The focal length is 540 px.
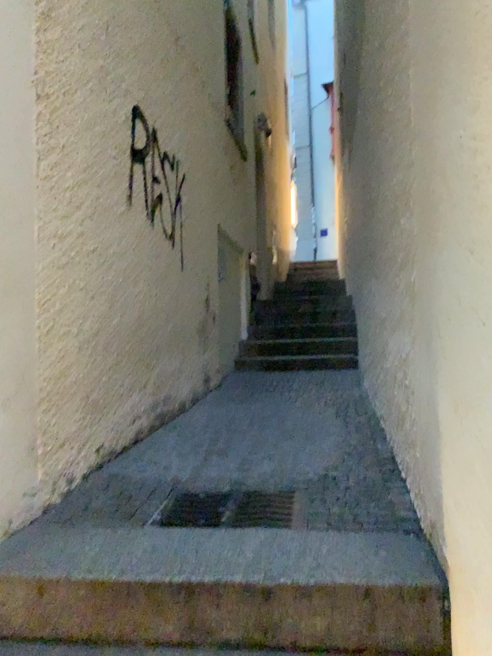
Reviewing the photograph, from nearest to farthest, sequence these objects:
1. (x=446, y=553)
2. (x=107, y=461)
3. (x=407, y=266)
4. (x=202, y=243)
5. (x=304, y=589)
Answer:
(x=446, y=553), (x=304, y=589), (x=407, y=266), (x=107, y=461), (x=202, y=243)

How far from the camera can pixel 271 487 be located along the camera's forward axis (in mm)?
2213

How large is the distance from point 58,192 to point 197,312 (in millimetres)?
2347

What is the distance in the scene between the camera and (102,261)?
2547 mm

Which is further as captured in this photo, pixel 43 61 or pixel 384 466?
pixel 384 466

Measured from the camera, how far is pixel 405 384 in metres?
1.90

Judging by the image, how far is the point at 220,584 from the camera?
141 cm

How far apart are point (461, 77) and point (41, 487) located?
1.78 metres

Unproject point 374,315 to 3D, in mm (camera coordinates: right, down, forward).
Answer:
(827, -36, 3488)

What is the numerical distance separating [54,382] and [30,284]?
40 cm

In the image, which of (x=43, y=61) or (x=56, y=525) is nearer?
(x=56, y=525)

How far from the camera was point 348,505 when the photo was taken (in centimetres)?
196

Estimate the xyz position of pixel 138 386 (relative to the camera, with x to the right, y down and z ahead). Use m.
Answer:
(-0.59, 0.36, 3.00)

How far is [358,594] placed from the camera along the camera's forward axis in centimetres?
135

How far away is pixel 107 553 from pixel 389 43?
211 cm

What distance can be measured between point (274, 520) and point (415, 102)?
1402 millimetres

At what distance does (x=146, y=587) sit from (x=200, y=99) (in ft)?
14.0

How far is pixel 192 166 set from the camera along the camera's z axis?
435cm

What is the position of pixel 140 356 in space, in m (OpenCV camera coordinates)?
(-0.58, 0.20, 3.06)

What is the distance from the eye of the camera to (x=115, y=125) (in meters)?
2.70

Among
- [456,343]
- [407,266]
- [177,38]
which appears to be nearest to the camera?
[456,343]

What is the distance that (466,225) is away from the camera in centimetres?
100
